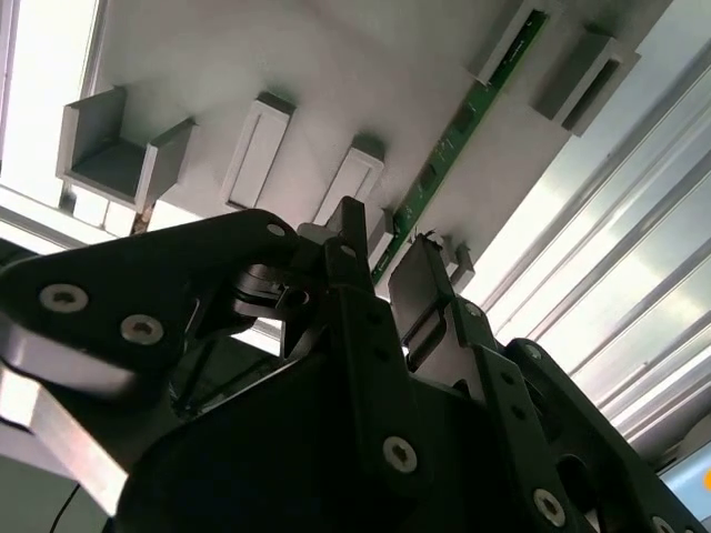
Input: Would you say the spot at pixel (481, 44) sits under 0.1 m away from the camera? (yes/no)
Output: No
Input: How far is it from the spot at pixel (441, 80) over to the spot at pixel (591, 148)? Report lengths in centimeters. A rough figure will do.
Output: 8 cm
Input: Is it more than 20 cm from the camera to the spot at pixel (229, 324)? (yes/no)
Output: No
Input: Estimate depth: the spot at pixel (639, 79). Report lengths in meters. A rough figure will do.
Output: 0.20 m
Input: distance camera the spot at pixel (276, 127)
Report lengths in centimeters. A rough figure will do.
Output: 20 cm
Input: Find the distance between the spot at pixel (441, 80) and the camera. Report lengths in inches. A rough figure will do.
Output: 8 in
